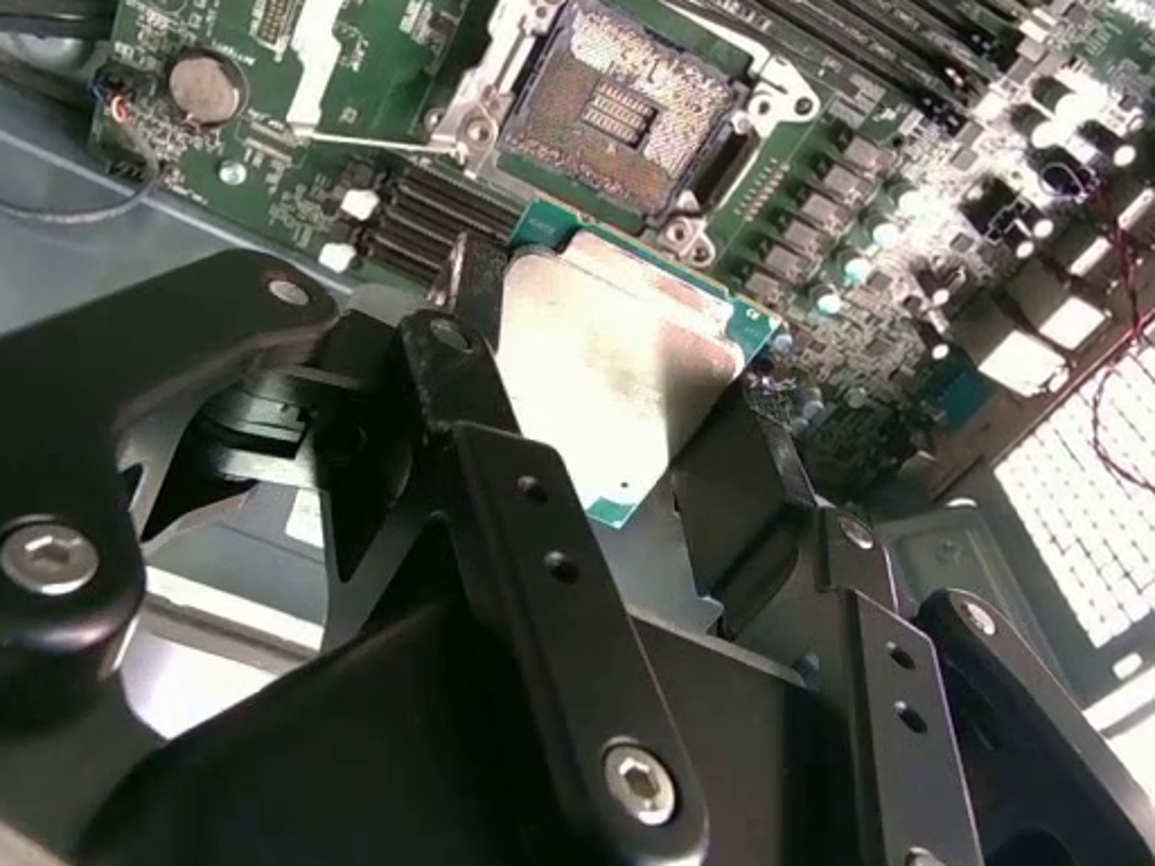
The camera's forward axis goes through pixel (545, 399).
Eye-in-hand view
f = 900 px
Give me the signed offset of the chip from the camera along each of the axes x right, y forward, z up, in cm. (2.3, 26.6, 8.6)
